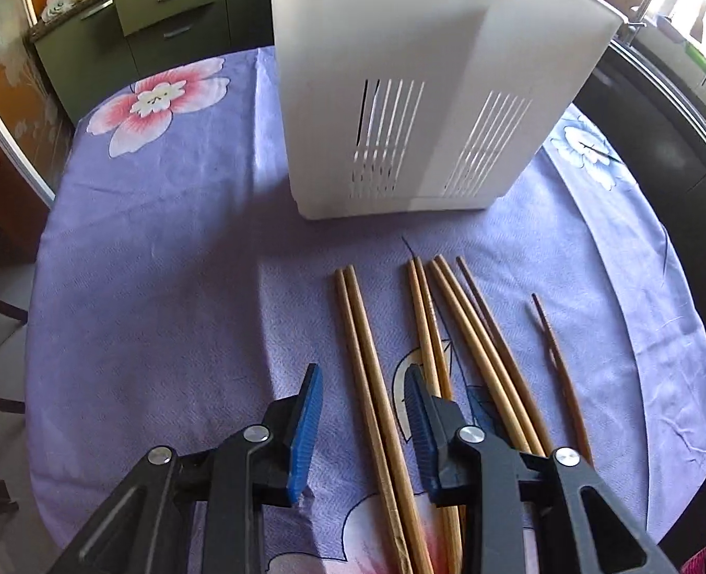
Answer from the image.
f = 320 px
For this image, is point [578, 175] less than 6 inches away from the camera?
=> nope
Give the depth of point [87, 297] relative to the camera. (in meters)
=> I'd estimate 0.155 meters.
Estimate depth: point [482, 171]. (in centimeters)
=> 16.0 centimeters, roughly.
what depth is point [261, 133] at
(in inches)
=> The camera is 8.5 inches from point [261, 133].
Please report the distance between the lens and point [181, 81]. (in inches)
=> Estimated at 9.9 inches.
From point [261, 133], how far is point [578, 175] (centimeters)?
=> 28.2 centimeters or so.
